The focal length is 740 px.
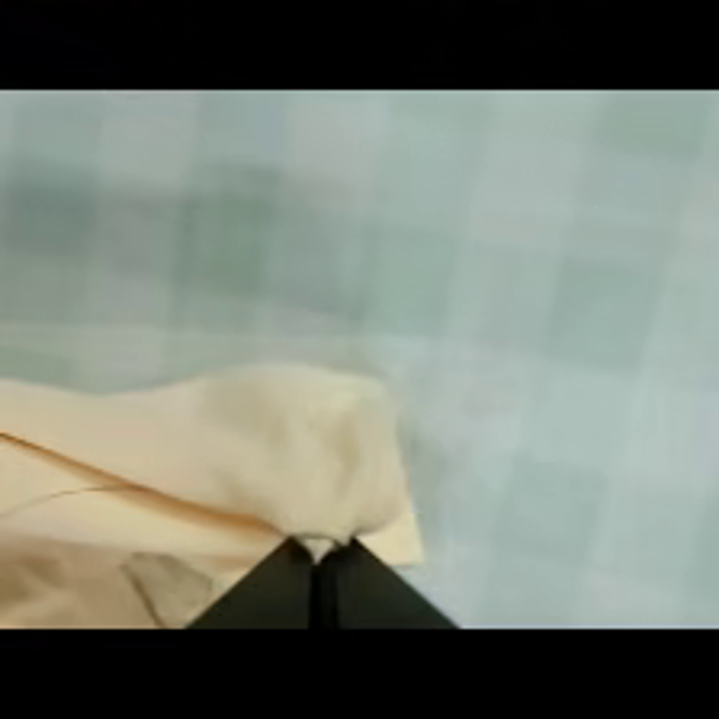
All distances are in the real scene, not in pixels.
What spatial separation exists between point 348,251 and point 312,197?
0.027 m

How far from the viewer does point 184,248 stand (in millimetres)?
319

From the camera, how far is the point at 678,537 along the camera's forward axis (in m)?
0.306

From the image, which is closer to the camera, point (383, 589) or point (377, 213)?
point (383, 589)

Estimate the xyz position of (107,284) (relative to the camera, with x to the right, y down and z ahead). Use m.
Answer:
(-0.091, -0.052, 0.327)

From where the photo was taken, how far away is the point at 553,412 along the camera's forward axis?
307 mm

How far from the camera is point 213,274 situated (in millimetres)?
319

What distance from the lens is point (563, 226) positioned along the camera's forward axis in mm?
298

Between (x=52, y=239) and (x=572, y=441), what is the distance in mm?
242

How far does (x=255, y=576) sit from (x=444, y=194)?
201 millimetres

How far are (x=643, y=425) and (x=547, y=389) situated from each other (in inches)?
1.62

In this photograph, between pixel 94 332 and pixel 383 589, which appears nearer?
pixel 383 589

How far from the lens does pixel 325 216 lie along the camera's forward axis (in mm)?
309

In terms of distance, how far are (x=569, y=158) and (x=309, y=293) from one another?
0.384ft

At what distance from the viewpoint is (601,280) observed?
299 millimetres

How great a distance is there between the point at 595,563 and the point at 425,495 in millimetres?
77

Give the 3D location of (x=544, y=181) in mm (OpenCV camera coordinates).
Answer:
(93, -88, 296)

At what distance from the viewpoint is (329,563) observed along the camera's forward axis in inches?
6.61

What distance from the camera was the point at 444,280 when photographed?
0.306 m

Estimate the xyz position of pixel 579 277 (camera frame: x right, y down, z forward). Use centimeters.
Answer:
(10.9, -5.0, 30.0)
